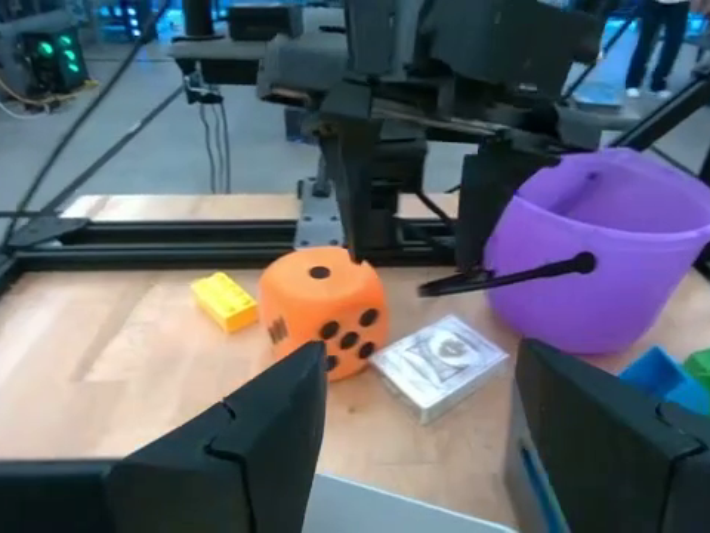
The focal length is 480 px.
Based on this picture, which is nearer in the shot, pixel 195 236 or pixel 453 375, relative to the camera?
pixel 453 375

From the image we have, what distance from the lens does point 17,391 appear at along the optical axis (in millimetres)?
371

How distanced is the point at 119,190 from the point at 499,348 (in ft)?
8.88

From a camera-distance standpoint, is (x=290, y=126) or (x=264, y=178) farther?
(x=290, y=126)

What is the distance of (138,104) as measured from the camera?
3924 millimetres

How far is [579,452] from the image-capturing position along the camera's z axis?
3.05 inches

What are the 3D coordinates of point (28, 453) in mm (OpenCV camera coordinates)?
(-218, 126, 326)

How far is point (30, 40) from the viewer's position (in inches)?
149.53

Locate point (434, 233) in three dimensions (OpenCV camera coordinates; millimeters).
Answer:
(90, -37, 540)

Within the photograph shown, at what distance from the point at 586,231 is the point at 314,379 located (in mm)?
281

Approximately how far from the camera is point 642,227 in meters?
0.41

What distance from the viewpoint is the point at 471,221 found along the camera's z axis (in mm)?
272

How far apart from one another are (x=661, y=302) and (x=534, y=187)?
155 millimetres

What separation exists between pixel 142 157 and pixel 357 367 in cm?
307.5

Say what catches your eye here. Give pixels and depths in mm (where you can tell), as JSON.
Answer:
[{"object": "yellow brick", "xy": [225, 301], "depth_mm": 433}, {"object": "clear packet", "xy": [444, 363]}]

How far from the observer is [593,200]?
0.44m

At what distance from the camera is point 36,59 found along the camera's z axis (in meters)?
3.84

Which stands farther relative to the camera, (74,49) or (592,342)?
(74,49)
